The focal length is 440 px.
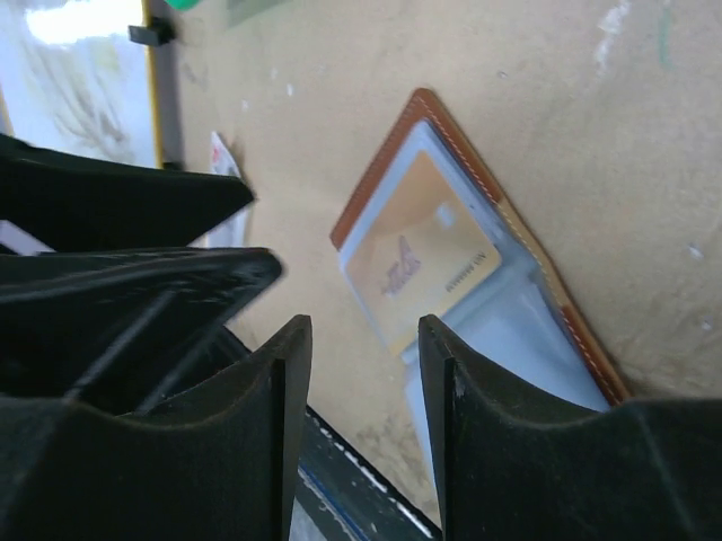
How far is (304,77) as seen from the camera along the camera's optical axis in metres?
0.24

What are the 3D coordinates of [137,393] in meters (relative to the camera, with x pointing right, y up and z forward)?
(-0.078, -0.040, 0.148)

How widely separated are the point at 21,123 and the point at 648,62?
618 mm

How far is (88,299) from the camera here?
126 mm

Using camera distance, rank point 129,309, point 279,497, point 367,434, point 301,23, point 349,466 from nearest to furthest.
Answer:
point 279,497
point 129,309
point 301,23
point 367,434
point 349,466

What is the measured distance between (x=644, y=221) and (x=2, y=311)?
177 millimetres

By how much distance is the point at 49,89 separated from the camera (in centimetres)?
46.3

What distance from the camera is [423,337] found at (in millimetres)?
132

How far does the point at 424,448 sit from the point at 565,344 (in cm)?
11.9

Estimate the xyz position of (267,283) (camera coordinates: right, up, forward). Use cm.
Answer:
(-3.5, -0.2, 15.4)

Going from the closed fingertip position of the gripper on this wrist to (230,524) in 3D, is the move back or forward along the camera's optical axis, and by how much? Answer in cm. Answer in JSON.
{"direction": "back", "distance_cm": 8.1}

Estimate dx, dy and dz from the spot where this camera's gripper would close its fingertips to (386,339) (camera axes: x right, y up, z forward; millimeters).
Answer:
(10, -15, 69)

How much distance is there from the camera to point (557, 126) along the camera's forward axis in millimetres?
135

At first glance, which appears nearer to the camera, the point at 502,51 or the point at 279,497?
the point at 279,497

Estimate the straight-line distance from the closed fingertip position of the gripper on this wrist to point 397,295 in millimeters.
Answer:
54

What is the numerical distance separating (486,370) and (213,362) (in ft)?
1.50

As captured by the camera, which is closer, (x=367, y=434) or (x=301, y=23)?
(x=301, y=23)

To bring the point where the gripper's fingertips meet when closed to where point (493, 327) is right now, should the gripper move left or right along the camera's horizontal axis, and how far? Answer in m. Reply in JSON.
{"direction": "right", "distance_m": 0.047}

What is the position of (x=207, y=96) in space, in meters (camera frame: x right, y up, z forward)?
(-0.138, 0.155, 0.377)

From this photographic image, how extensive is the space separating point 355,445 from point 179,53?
381 millimetres

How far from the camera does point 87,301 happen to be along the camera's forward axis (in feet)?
0.41

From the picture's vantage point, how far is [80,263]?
0.405 feet

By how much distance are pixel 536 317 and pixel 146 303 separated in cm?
12.4

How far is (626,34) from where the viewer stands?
114 mm

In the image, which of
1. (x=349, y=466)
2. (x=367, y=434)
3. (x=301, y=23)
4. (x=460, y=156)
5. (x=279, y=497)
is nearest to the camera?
(x=279, y=497)

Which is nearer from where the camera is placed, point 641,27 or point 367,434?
point 641,27

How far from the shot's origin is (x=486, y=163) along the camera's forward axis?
16.0 cm
